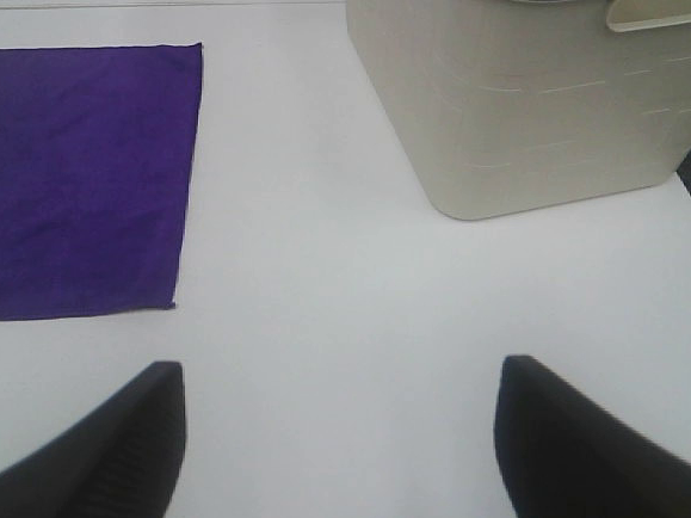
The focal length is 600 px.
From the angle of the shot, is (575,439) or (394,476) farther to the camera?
(394,476)

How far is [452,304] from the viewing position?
41.2 centimetres

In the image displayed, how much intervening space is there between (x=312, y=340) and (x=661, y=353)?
8.94 inches

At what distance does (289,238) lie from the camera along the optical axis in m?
0.444

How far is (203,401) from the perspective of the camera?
0.361 meters

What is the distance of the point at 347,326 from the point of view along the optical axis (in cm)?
39.8

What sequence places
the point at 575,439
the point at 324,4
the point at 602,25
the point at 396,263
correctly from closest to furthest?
the point at 575,439, the point at 602,25, the point at 396,263, the point at 324,4

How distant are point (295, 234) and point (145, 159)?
147mm

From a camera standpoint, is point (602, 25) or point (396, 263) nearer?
point (602, 25)

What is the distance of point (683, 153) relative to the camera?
461mm

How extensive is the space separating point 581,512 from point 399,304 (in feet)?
1.060

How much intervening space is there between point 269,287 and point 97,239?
0.132 m

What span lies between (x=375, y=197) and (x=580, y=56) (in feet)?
0.604

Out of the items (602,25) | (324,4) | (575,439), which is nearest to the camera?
(575,439)

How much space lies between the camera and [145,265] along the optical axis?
1.382 ft

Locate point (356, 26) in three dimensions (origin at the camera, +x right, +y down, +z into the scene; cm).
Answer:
(1.0, -22.5, 57.8)

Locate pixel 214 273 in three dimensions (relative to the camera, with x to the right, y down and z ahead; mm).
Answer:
(-93, 11, 421)

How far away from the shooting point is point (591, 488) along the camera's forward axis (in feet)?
0.276

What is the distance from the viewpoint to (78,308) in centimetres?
39.7

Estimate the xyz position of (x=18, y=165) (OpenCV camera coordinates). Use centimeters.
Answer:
(-26.1, -7.5, 47.6)

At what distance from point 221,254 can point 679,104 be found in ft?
1.087

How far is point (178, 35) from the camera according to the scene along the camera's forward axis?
60.8cm

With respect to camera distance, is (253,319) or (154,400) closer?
(154,400)
